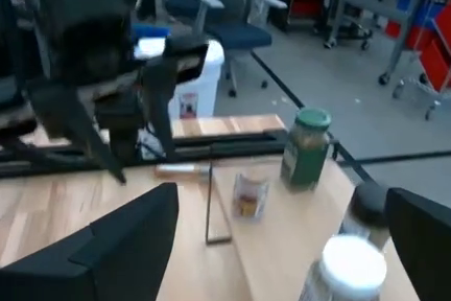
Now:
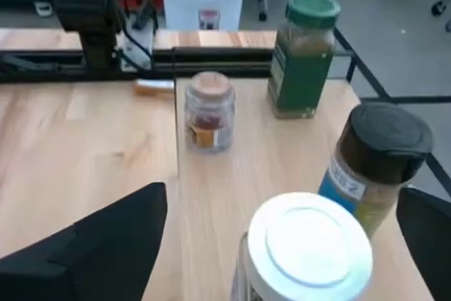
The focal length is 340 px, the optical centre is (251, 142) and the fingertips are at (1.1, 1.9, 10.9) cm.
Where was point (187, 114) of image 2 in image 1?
[234, 195]
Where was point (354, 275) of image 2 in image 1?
[378, 273]
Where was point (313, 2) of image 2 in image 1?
[313, 115]
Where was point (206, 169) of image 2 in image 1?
[252, 235]
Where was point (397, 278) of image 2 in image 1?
[393, 294]
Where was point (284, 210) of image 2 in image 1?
[339, 245]
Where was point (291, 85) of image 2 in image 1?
[302, 169]
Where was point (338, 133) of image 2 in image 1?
[342, 199]
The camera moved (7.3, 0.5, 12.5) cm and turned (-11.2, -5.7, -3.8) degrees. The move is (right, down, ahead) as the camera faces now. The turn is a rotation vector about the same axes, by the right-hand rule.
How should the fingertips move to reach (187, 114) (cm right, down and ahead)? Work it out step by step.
In image 1: (234, 195)
Lens distortion: small
Without the rotation = (234, 195) rotated by (11.2, 5.7, 3.8) degrees = (267, 128)
Shift in x = 267 - 187 = 80 px
Pixels from centre = 267 - 251 = 16 px
Depth = (focal length * move right - pixels from centre * move ahead) / shift = (340 * 7.3 - 16 * 12.5) / 80 = (2482 - 200) / 80 = 2282 / 80 = 28.5 cm
Right of the camera = (x - centre x) * depth / focal length = (187 - 251) * 28.5 / 340 = -5.4 cm
Down from the camera = (y - centre y) * depth / focal length = (114 - 142) * 28.5 / 340 = -2.3 cm
From the fingertips = (right, down, depth) - fingertips = (-5.4, -2.3, 28.5) - (1.1, 1.9, 10.9) = (-6.5, -4.2, 17.6) cm
Between the fingers? no
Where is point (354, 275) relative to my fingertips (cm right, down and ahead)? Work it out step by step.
In image 1: (378, 273)
Lens distortion: small
Without the rotation = (378, 273) rotated by (11.2, 5.7, 3.8) degrees = (403, 214)
Shift in y = 214 - 275 = -61 px
Pixels from centre = 214 - 142 = 72 px
Depth = (focal length * move down - pixels from centre * move ahead) / shift = (340 * 0.5 - 72 * 12.5) / (-61) = (170 - 900) / (-61) = -730 / (-61) = 12.0 cm
Right of the camera = (x - centre x) * depth / focal length = (354 - 251) * 12.0 / 340 = 3.6 cm
Down from the camera = (y - centre y) * depth / focal length = (275 - 142) * 12.0 / 340 = 4.7 cm
From the fingertips = (right, down, depth) - fingertips = (3.6, 4.7, 12.0) - (1.1, 1.9, 10.9) = (2.5, 2.8, 1.1) cm
Between the fingers? no
